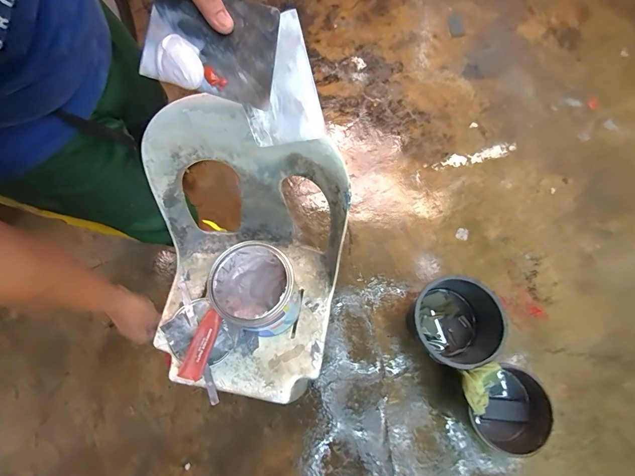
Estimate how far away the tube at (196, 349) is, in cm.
73.0
